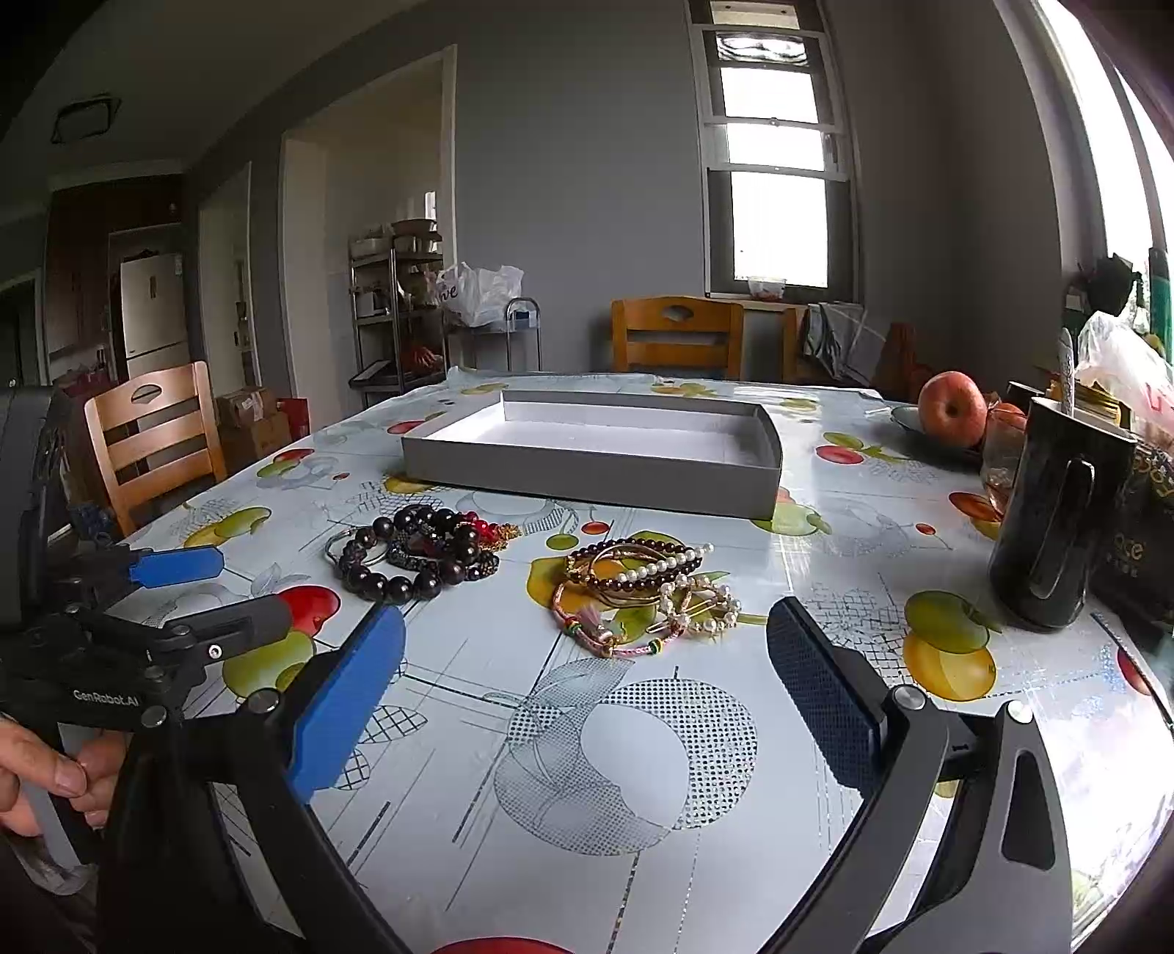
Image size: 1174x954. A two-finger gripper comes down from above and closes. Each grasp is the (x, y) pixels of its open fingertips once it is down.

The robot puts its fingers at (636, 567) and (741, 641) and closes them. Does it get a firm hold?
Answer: Yes

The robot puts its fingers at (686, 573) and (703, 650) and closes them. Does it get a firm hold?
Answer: No

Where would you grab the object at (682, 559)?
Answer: [[641, 627], [740, 589]]

